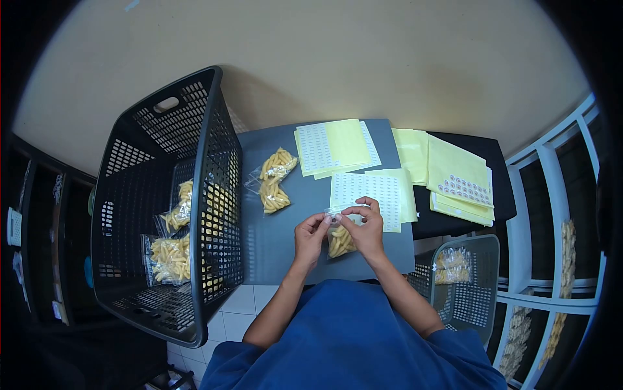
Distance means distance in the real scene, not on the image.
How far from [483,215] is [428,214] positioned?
266mm

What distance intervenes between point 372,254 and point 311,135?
40.5cm

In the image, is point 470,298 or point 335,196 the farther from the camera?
point 470,298

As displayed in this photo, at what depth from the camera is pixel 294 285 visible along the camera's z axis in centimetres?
39.6

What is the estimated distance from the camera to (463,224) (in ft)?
1.922

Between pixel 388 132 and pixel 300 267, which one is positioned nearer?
pixel 300 267

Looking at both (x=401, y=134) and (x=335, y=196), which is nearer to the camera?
(x=335, y=196)

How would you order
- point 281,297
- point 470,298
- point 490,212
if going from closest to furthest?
point 281,297, point 490,212, point 470,298

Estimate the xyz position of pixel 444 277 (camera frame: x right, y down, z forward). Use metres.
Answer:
(0.696, 0.361, 0.791)

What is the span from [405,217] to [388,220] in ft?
0.181

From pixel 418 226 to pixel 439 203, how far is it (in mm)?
113

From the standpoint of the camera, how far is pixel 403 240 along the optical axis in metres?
0.519

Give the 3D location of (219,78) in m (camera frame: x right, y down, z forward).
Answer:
(-0.180, -0.262, 0.318)

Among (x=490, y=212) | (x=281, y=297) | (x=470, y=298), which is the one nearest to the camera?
(x=281, y=297)

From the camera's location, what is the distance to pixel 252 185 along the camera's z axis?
0.562m

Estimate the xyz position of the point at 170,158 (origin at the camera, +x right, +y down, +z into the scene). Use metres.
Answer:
(-0.502, -0.177, 0.590)

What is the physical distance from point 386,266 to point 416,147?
1.604ft

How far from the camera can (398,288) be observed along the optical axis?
0.345 meters

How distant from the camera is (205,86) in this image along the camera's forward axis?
1.211 feet

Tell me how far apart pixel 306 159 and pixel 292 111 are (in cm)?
15.6

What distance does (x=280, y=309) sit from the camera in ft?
1.247

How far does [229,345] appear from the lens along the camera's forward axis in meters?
0.313

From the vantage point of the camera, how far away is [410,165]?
611 mm
